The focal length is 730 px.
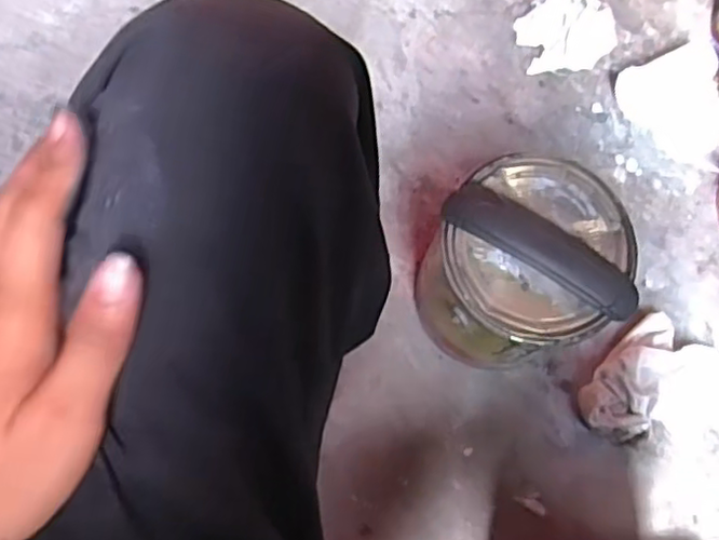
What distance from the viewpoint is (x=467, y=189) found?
0.600m

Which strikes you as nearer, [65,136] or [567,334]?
[65,136]

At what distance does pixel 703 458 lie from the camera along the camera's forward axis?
2.575 ft

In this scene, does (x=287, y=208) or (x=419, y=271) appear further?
(x=419, y=271)

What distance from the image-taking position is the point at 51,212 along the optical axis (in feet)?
0.960

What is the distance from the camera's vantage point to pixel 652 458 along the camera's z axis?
0.782 metres

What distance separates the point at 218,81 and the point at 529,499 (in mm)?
611

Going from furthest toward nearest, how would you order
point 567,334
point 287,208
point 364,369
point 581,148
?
point 581,148
point 364,369
point 567,334
point 287,208

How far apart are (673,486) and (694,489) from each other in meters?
0.024

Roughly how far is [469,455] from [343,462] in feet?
0.428

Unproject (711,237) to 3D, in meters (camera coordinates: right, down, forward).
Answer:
(0.421, -0.039, 0.848)

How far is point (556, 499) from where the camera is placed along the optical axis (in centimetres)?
76.5

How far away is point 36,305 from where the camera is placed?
0.940ft

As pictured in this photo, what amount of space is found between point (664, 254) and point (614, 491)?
0.897ft

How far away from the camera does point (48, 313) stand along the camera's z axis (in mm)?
288

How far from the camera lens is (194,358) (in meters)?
0.309

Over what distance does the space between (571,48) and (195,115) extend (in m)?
0.688

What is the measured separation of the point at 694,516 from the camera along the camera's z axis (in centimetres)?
77.0

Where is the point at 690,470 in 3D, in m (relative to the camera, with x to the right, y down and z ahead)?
(0.355, 0.215, 0.780)

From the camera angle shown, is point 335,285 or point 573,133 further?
point 573,133

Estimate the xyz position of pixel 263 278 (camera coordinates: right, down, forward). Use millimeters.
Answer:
(-39, 3, 309)

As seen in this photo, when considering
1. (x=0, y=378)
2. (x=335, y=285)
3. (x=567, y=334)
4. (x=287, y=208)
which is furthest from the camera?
(x=567, y=334)

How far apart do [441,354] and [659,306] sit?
26.1 cm
